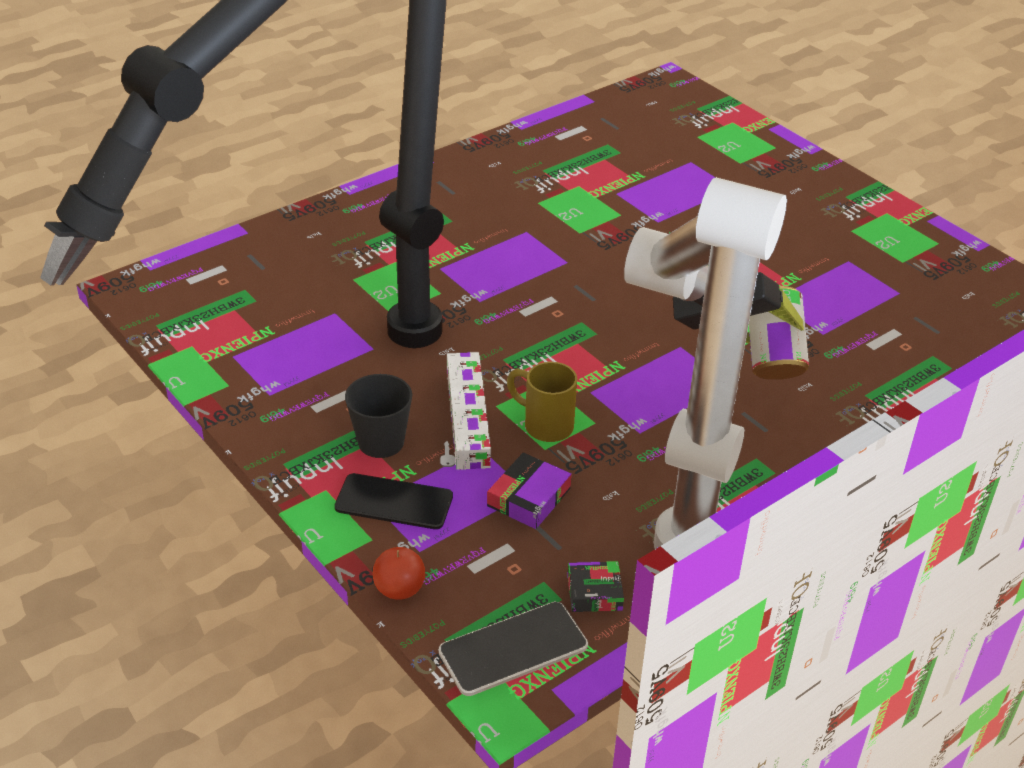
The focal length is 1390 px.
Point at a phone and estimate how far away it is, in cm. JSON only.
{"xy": [512, 648], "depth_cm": 159.6}
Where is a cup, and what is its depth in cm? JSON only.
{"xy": [379, 402], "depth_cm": 186.3}
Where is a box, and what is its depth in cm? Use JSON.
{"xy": [529, 490], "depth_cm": 176.2}
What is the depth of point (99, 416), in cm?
308.2
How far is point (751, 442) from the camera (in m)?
1.880
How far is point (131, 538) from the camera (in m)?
2.808
